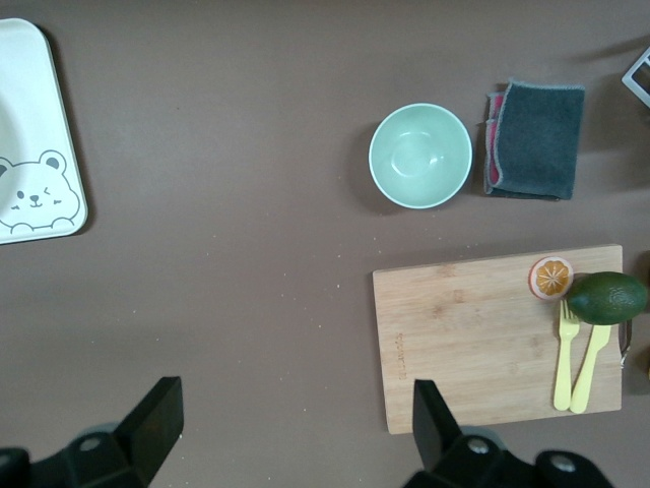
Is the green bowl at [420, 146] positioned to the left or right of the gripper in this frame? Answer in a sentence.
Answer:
The green bowl is positioned to the gripper's right.
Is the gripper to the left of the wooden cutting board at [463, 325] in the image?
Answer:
yes
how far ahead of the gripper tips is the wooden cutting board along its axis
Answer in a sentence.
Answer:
Measured along the approach axis, the fingertips are short of the wooden cutting board by 350 millimetres.
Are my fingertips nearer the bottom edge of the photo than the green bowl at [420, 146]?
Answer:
Yes.
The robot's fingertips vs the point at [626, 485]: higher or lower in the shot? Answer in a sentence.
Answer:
In the shot, the robot's fingertips appear higher than the point at [626, 485].
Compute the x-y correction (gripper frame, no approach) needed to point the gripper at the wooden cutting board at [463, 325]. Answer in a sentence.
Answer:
The in-plane displacement from the gripper axis to the wooden cutting board at [463, 325] amounts to 196 millimetres right and 89 millimetres down.
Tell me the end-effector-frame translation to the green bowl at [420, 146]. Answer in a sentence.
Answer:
In the gripper's frame, the offset from the fingertips to the green bowl at [420, 146] is 129 millimetres right, 143 millimetres up and 339 millimetres forward.
